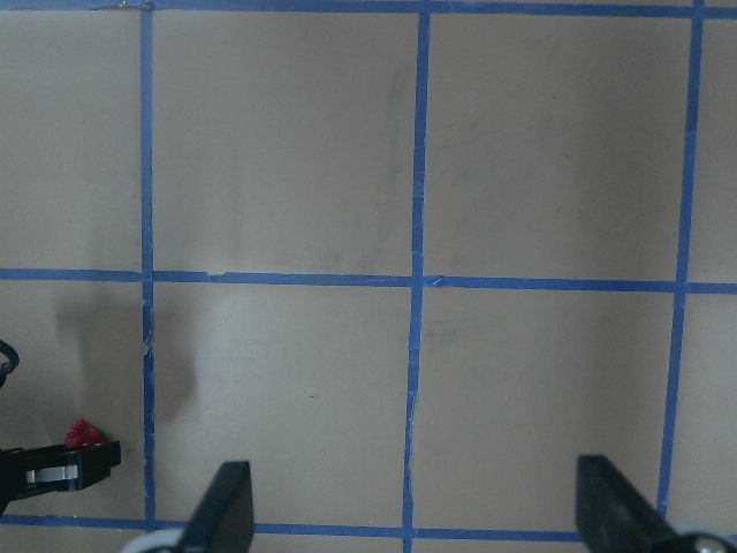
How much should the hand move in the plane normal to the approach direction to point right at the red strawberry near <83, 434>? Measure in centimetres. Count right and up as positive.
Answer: -27.1, -11.4
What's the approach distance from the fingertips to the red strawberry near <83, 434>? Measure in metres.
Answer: 0.302
